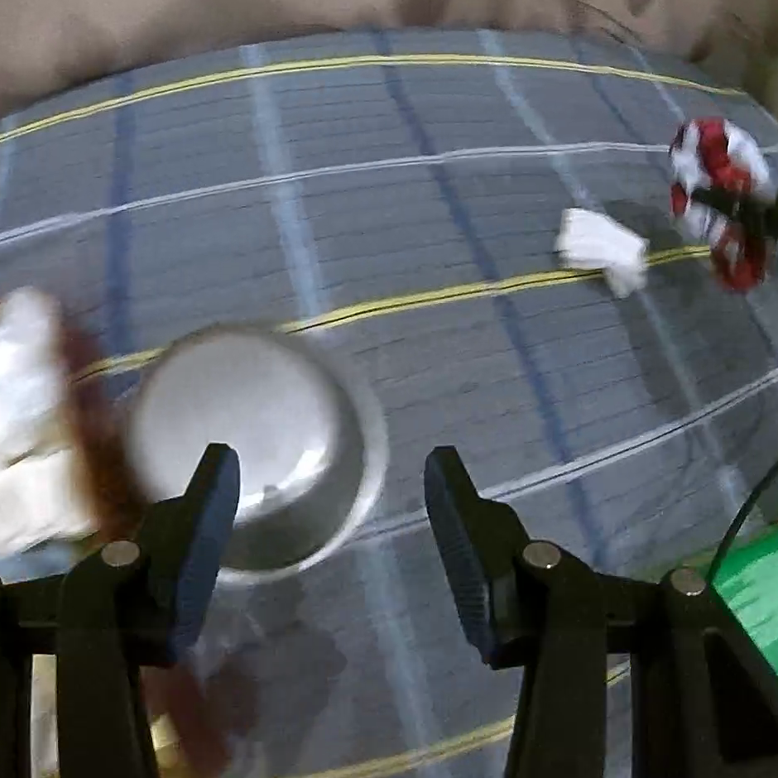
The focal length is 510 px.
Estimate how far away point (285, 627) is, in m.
0.19
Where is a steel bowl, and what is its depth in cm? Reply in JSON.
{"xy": [304, 426], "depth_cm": 19.6}
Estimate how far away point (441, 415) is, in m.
0.24
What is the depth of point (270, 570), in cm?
20.1
